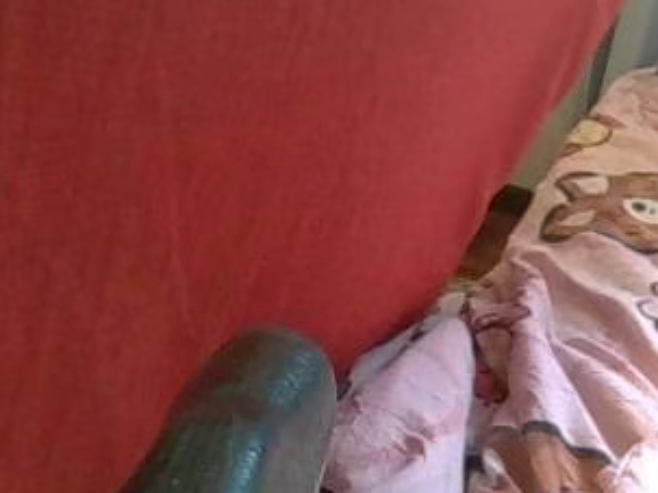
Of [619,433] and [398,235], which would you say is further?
[619,433]

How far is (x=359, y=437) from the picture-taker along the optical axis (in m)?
0.481

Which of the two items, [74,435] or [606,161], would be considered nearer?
[74,435]

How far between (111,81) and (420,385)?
35.1 cm

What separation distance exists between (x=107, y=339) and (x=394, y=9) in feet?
0.504

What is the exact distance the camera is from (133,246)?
27.2 centimetres

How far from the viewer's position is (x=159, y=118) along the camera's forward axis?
0.248m

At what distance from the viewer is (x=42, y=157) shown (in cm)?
21.8

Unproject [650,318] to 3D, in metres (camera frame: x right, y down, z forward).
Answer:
(0.255, 0.056, 0.671)

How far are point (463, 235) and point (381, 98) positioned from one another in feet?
0.881

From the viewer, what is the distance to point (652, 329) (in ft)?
2.150

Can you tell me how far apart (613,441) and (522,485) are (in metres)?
0.080

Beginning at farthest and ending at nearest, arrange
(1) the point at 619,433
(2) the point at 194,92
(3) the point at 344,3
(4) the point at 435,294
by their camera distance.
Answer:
(4) the point at 435,294, (1) the point at 619,433, (3) the point at 344,3, (2) the point at 194,92

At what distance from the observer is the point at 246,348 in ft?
0.326

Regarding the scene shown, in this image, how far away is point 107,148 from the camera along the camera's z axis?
0.776ft

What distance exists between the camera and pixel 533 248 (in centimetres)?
83.4

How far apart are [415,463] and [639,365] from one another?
0.247 meters

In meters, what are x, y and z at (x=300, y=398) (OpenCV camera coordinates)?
(-0.003, 0.016, 0.090)

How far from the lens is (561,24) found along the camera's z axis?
1.689 ft

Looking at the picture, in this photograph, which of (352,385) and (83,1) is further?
(352,385)

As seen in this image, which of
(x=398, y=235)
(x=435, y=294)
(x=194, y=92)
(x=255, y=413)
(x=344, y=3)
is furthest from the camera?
(x=435, y=294)

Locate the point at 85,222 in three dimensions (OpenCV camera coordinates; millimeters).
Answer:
(-63, -6, 246)
